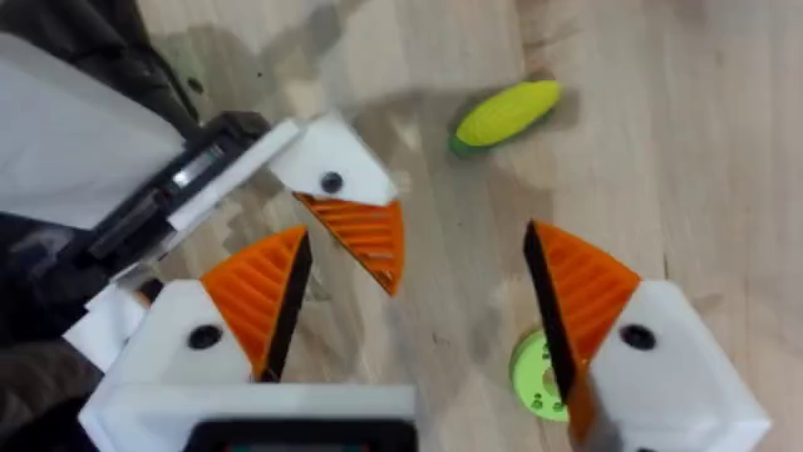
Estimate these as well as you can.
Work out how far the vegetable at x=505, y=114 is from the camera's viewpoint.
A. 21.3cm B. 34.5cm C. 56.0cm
B
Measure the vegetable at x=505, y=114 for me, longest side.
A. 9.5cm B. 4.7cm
A
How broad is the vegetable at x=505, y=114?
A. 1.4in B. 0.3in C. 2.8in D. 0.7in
A
